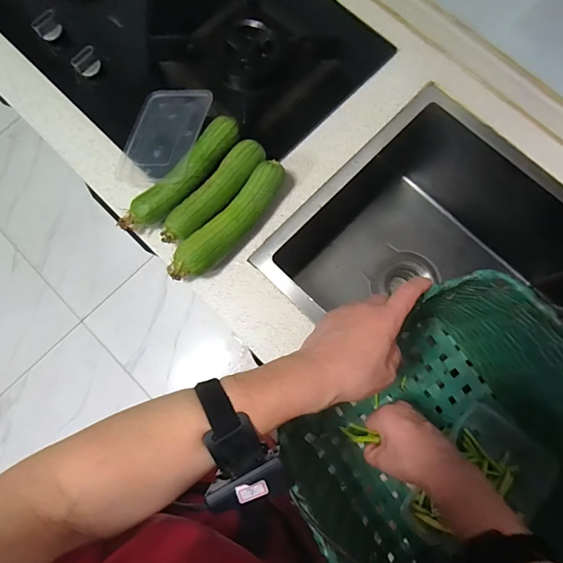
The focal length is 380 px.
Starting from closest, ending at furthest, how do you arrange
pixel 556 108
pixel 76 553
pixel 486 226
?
pixel 76 553 < pixel 556 108 < pixel 486 226

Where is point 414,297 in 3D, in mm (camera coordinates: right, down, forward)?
(125, 15, 363)

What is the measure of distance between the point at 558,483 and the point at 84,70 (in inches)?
34.58

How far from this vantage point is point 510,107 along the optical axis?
643mm

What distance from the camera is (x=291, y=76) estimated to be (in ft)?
2.049

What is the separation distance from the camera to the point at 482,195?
2.595 ft

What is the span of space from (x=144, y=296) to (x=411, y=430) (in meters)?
1.107

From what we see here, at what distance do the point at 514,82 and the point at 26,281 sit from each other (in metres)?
1.465

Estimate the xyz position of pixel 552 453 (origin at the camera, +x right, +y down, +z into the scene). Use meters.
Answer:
(0.330, 0.210, 0.470)

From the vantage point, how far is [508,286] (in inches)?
15.53

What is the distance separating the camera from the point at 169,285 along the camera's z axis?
133.0cm

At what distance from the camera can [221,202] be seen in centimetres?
55.9

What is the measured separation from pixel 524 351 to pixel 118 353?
117.7cm

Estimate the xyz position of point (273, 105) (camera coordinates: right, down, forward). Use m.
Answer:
(-0.012, -0.285, 0.621)

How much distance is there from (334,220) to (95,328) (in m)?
0.946

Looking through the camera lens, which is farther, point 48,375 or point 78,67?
point 48,375

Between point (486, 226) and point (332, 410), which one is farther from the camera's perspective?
point (486, 226)

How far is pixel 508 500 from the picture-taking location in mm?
489

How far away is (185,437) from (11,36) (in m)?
0.780

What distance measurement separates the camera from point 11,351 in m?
1.283

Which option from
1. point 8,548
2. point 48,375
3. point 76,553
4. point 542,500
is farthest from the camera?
point 48,375

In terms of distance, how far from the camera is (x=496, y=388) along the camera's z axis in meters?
0.526

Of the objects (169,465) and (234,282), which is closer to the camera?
(169,465)
